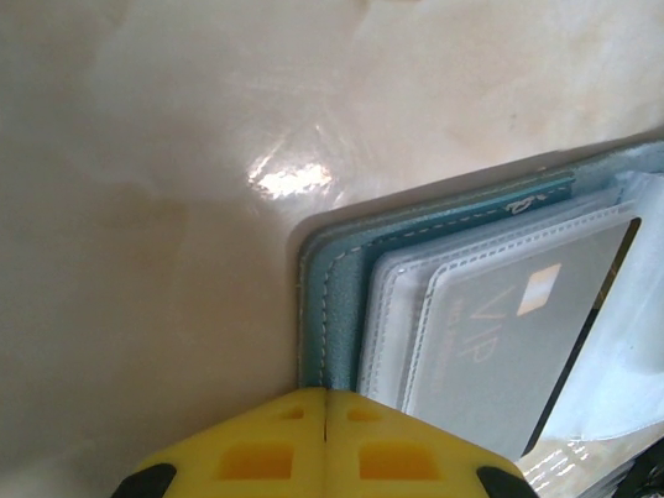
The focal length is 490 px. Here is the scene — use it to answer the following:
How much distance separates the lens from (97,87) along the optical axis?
4.8cm

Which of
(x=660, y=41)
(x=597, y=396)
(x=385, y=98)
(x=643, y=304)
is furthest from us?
(x=597, y=396)

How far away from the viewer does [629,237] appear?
10.6 centimetres

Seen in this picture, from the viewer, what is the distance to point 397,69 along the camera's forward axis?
0.065 metres

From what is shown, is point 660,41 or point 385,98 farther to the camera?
point 660,41

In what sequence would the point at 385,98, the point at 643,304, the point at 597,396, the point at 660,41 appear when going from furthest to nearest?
1. the point at 597,396
2. the point at 643,304
3. the point at 660,41
4. the point at 385,98

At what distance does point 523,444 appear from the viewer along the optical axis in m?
0.141

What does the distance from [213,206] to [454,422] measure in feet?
0.254

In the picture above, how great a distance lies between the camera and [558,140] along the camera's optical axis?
0.092m

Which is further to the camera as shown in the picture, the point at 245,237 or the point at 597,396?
the point at 597,396

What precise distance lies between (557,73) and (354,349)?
58 millimetres

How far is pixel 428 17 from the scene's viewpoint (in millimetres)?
63

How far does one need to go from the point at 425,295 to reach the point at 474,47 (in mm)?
38

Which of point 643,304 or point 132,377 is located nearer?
point 132,377

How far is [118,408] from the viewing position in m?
0.072

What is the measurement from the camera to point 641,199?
104 millimetres

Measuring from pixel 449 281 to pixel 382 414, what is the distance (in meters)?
0.024

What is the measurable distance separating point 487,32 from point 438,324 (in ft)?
0.154

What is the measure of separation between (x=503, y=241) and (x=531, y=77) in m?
0.027

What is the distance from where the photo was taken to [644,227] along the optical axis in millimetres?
107

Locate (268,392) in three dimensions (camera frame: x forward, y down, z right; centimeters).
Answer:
(8.8, 2.6, -1.1)

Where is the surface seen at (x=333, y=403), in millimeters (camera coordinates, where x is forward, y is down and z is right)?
(84, 27, 0)

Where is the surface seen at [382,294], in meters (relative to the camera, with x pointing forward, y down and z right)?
(0.076, 0.007, 0.008)
